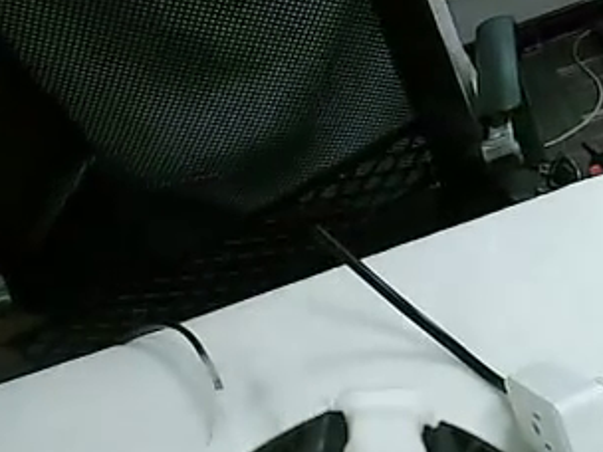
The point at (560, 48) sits 190 centimetres from the camera.
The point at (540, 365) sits 31 centimetres from the camera.
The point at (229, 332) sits 45 centimetres from the camera.
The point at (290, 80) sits 56 centimetres from the camera.
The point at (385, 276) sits 43 centimetres from the camera.
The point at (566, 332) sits 36 centimetres from the camera.
